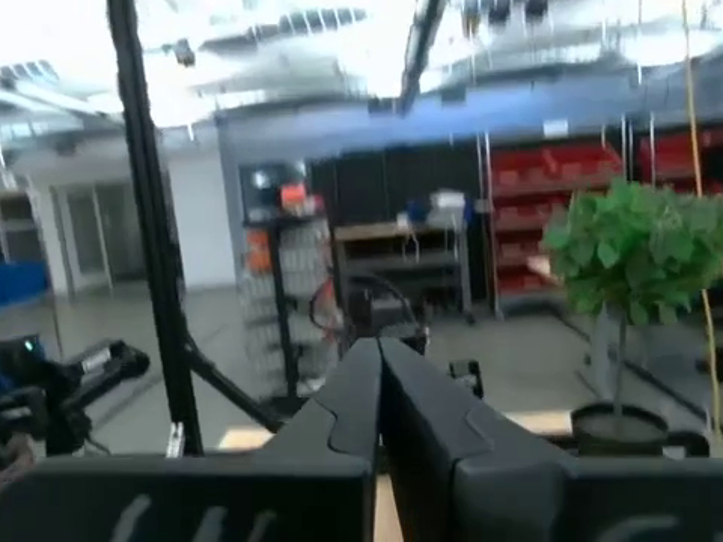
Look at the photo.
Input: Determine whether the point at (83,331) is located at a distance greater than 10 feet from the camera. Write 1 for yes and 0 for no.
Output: 1
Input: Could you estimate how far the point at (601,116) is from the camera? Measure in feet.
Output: Maybe 15.4 feet.
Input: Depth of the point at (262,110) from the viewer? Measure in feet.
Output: About 16.6 feet.
